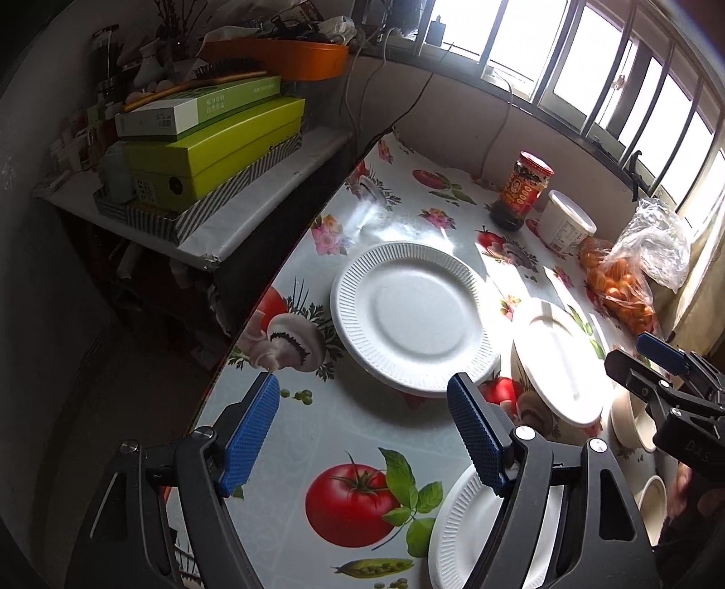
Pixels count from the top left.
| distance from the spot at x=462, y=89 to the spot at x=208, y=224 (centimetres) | 55.5 |
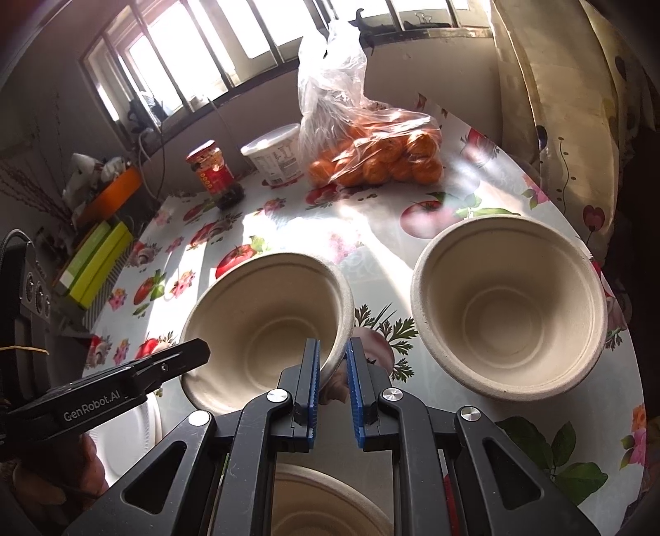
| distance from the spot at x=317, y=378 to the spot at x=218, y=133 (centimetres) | 67.7 |
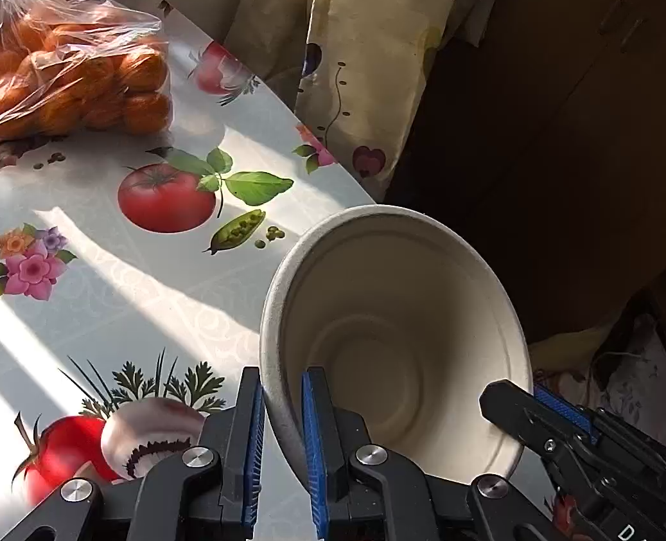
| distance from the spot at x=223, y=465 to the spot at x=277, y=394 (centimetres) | 3.6 |
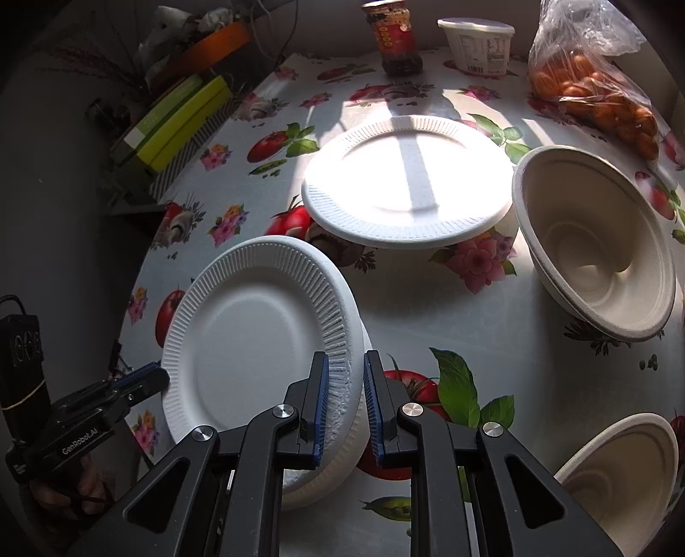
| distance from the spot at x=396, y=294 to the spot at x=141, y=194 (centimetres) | 62.0 |
